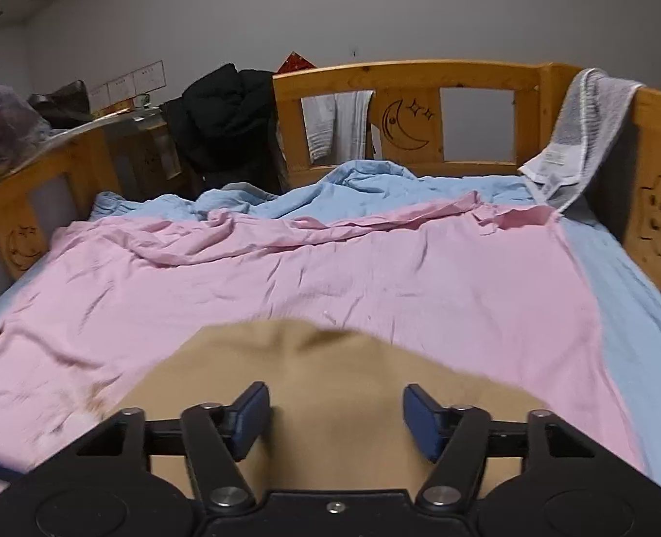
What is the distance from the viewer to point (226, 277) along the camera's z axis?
45.4 centimetres

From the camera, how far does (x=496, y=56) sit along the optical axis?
1826 millimetres

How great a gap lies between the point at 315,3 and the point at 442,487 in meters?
2.532

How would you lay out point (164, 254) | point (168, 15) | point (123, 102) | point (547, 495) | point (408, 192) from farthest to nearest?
point (123, 102) → point (168, 15) → point (408, 192) → point (164, 254) → point (547, 495)

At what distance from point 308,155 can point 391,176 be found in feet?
0.590

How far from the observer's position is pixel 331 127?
106.9cm

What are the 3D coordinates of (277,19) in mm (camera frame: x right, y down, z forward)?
(-345, -1647, 1965)

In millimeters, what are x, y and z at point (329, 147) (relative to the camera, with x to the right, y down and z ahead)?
(-3, -381, 1105)

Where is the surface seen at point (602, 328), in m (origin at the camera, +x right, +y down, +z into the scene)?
(0.263, 0.051, 0.276)

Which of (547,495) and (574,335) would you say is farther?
(574,335)

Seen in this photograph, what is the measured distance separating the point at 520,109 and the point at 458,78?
0.447 ft

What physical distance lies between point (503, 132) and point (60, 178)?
2.243m

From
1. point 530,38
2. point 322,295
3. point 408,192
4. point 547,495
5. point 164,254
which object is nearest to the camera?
point 547,495

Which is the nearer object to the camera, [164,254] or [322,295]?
[322,295]

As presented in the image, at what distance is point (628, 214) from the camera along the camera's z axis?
408 millimetres

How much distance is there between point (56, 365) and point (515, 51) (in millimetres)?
2557

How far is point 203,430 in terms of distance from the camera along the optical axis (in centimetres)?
7.6

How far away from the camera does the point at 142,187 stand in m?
1.019

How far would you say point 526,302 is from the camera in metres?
0.329

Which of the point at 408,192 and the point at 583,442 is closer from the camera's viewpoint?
the point at 583,442

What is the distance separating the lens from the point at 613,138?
38.3 cm

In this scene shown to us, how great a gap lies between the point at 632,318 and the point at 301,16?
7.928 feet

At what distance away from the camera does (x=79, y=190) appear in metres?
0.761
